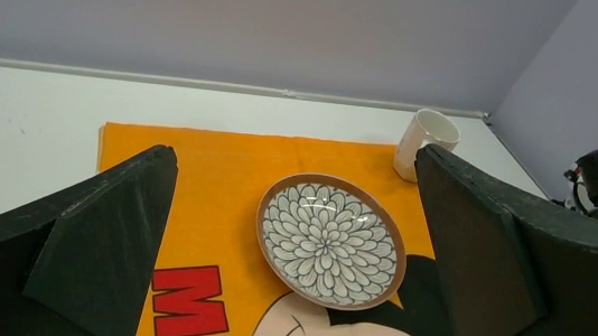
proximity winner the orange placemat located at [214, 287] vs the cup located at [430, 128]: orange placemat
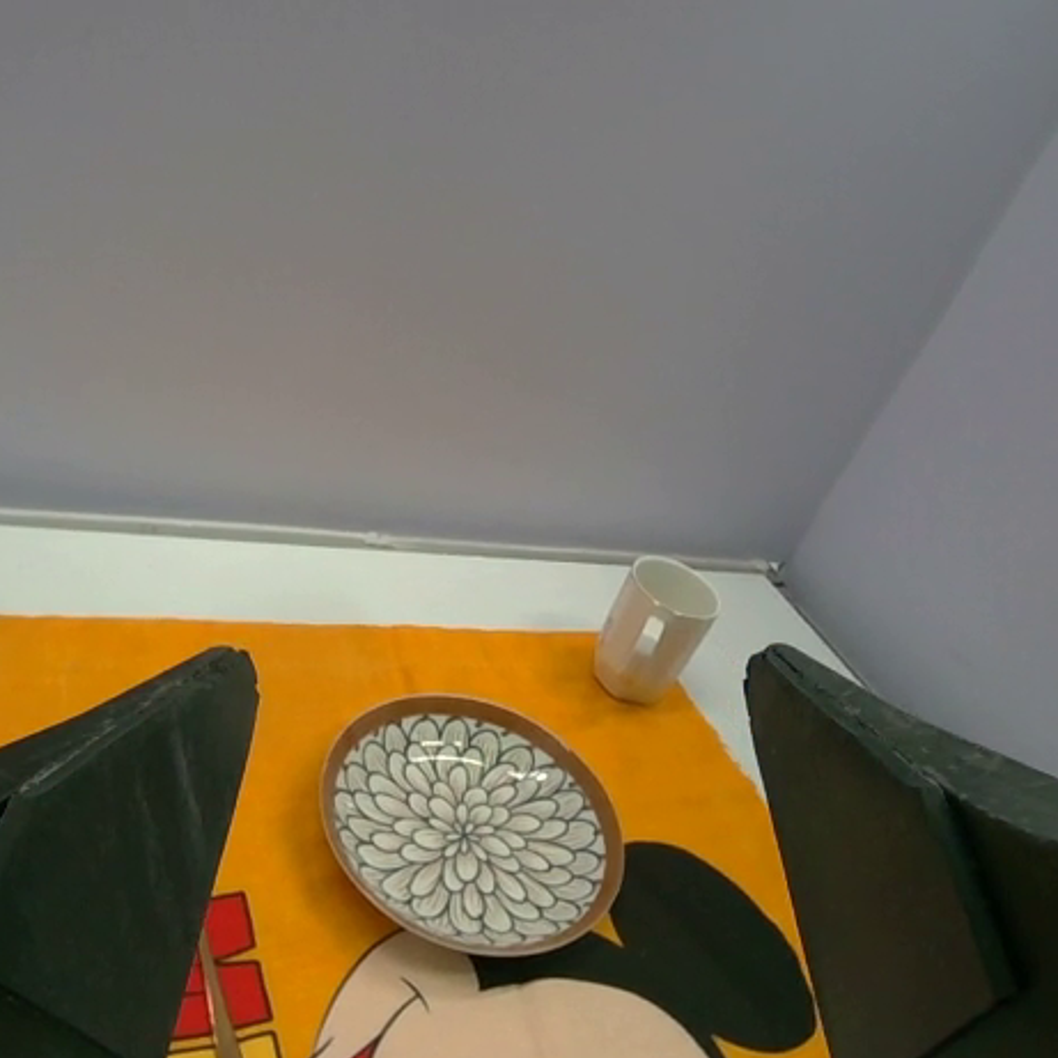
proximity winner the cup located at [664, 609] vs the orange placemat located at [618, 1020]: orange placemat
